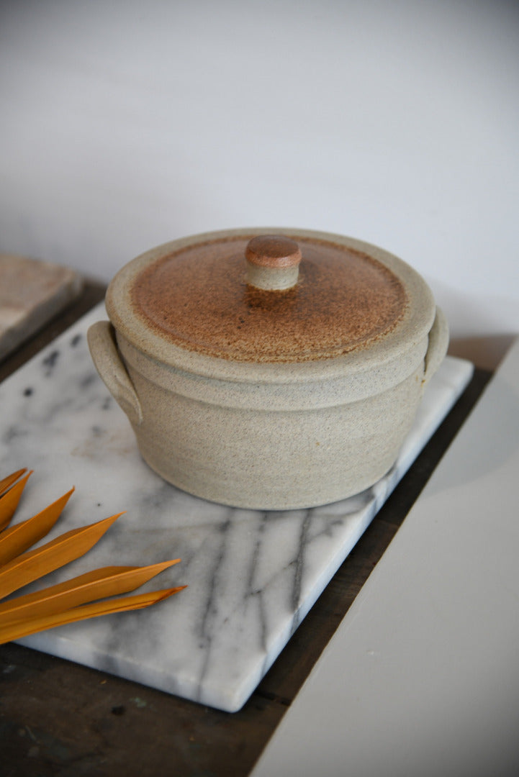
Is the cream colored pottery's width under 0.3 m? Yes.
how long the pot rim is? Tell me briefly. Roughly 0.195 m.
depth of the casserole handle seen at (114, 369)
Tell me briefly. Depth: 0.657 m.
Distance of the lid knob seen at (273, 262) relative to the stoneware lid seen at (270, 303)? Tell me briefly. Approximately 0.026 m.
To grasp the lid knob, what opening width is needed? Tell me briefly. Close to 0.035 m.
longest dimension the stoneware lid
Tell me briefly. Approximately 0.205 m.
